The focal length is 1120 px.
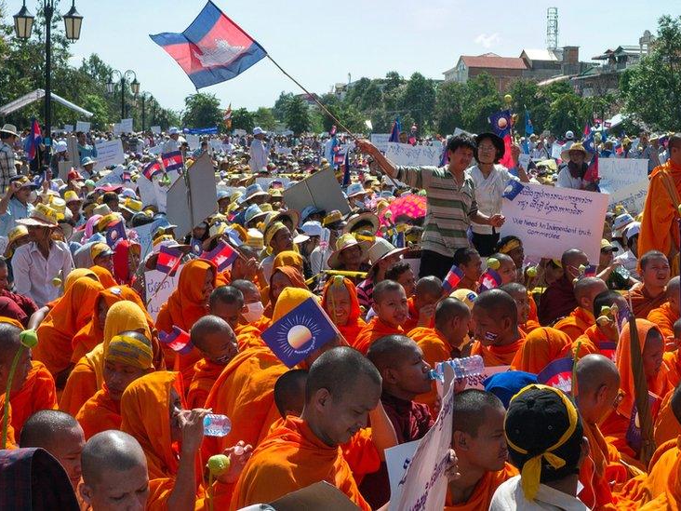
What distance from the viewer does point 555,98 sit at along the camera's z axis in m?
68.9

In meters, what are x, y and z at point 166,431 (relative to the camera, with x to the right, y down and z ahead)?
(-0.69, 0.69, 4.41)

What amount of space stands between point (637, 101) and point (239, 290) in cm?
4724

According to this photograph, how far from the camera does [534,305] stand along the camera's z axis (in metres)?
7.91

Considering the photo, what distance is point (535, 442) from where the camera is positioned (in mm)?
3315

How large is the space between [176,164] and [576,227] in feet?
26.1

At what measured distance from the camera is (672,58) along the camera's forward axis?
50.5m

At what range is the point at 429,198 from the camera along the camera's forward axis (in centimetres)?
864

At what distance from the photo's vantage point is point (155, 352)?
617 centimetres

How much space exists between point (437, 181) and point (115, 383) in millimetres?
4101

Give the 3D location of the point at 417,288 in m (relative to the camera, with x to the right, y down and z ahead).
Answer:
(0.51, 0.21, 7.41)

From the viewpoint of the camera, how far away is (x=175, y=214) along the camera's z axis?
33.8 ft

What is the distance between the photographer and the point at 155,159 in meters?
20.0

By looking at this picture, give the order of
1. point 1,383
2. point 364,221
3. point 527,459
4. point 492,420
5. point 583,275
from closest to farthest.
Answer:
point 527,459
point 492,420
point 1,383
point 583,275
point 364,221

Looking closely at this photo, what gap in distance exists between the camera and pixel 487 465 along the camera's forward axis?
3996 mm

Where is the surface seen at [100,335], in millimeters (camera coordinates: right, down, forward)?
(-1418, 473, 6629)

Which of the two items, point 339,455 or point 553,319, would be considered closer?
point 339,455

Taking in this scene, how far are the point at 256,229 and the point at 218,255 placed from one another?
106 inches

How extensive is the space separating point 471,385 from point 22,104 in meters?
35.3

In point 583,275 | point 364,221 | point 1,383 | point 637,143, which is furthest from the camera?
point 637,143

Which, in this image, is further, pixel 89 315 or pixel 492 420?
pixel 89 315

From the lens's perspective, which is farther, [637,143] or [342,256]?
[637,143]

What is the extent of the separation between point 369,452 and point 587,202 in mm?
5102
